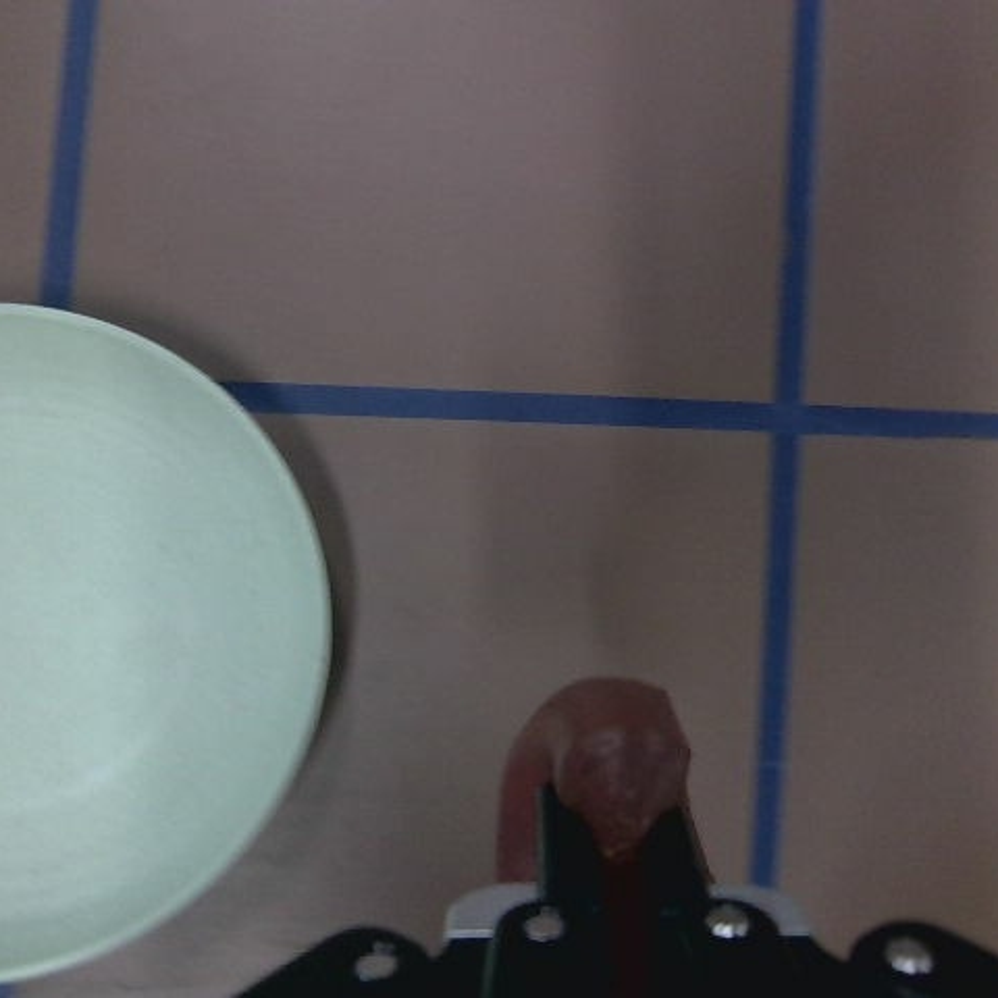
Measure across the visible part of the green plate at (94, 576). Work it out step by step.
Real size ~ 18.4 cm
Edges: (95, 321), (95, 955)
Apparent size = 955 - 321 = 634 px
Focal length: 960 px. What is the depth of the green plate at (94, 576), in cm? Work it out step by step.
Depth = focal length * real size / apparent size = 960 * 18.4 / 634 = 27.9 cm
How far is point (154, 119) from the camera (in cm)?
31.2
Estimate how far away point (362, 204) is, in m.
0.317
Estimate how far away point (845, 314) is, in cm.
33.1
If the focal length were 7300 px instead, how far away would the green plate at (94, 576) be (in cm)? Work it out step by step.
Depth = focal length * real size / apparent size = 7300 * 18.4 / 634 = 211.9 cm
